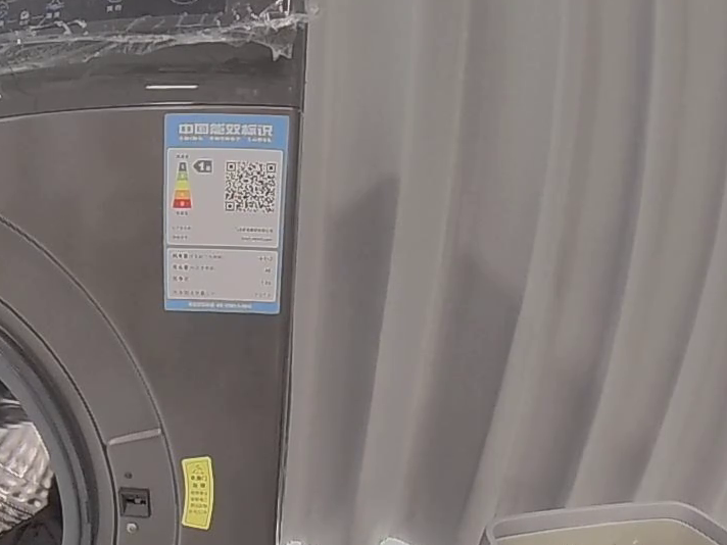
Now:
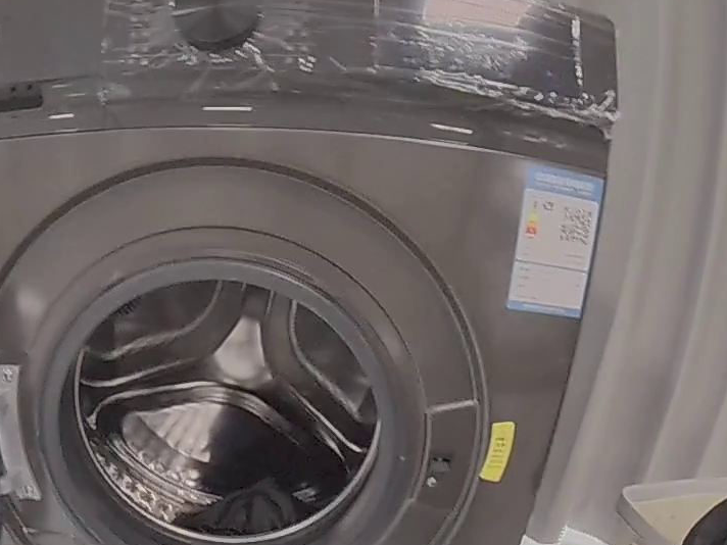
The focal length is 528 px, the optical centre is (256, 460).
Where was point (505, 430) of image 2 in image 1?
[200, 467]
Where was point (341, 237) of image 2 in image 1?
out of view
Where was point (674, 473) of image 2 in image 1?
[601, 492]
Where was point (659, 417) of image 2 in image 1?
[583, 427]
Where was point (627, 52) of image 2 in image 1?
[526, 12]
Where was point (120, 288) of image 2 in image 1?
out of view
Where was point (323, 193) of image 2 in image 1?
out of view
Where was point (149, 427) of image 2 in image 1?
out of view
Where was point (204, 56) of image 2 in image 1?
out of view
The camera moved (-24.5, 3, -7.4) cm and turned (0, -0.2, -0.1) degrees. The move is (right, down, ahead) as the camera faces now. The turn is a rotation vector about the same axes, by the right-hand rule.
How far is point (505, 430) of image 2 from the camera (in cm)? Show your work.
Same point in image 1: (200, 467)
Lens distortion: too large to triangulate
Estimated depth ≈ 41.9 cm
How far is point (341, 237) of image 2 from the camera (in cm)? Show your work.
Same point in image 1: out of view, so can't triangulate
Estimated depth ≈ 37.1 cm
